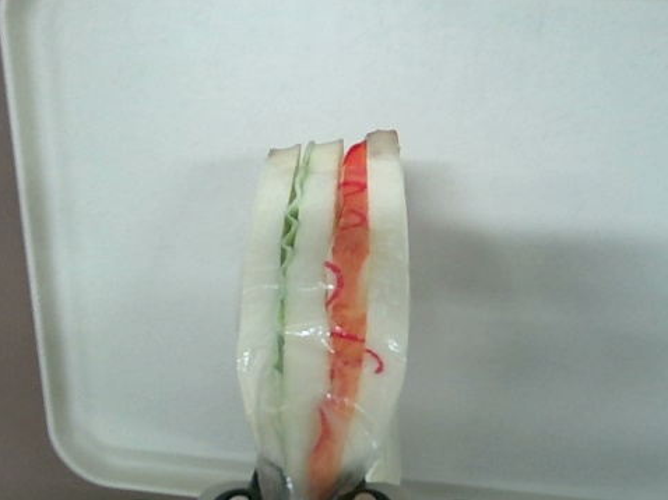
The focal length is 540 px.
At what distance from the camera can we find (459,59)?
23.5cm

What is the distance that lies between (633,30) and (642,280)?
108 mm

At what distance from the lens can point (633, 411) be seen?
0.843 feet

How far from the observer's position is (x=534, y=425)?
0.873ft

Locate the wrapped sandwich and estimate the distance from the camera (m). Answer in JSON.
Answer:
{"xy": [324, 321], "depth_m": 0.141}

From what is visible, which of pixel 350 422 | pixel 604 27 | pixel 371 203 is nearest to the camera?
pixel 350 422

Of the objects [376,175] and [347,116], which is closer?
[376,175]

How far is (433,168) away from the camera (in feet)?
0.807

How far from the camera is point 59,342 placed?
291 millimetres

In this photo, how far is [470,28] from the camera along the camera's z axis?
0.231 meters

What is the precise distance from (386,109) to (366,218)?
0.326 feet

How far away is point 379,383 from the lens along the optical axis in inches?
5.27

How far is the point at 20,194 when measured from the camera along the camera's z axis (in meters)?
0.268

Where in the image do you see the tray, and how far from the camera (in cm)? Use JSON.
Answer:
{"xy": [579, 222], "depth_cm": 24.2}

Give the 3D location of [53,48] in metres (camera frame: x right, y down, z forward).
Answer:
(-0.128, -0.092, 0.259)

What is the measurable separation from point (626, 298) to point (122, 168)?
0.811 feet

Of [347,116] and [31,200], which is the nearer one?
[347,116]

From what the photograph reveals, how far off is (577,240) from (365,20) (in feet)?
0.445

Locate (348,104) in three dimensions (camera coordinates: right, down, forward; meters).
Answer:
(0.007, -0.065, 0.245)
